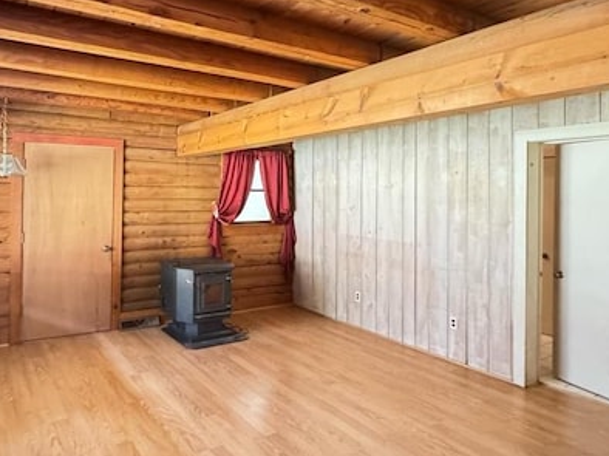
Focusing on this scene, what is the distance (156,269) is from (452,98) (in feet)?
12.2

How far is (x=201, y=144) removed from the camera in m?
4.38

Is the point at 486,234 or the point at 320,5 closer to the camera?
the point at 320,5

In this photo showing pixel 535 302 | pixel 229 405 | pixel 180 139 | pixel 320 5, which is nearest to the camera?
pixel 320 5

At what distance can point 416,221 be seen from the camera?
14.5ft

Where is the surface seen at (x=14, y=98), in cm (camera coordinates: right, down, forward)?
(-268, -120, 362)

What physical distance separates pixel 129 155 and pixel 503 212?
143 inches

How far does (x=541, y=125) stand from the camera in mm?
3528

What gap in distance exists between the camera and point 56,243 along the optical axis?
4.16 meters

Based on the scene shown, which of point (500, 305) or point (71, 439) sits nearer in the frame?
point (71, 439)

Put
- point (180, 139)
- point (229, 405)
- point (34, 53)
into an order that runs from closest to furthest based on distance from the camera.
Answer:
1. point (34, 53)
2. point (229, 405)
3. point (180, 139)

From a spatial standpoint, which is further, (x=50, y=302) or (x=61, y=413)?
(x=50, y=302)

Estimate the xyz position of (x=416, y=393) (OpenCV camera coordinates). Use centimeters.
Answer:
(78, 120, 352)

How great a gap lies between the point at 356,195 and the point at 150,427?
317 cm

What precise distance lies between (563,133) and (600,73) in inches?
62.3

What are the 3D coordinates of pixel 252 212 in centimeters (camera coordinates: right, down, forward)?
(-70, -21, 567)

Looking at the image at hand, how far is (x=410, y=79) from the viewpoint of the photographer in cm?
259

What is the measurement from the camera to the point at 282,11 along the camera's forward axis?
2.24m

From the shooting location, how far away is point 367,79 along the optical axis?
278 cm

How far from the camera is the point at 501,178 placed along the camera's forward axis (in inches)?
149

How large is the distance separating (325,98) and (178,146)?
2.42 m

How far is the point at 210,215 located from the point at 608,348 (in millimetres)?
3822

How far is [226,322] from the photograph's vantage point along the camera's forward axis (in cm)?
486
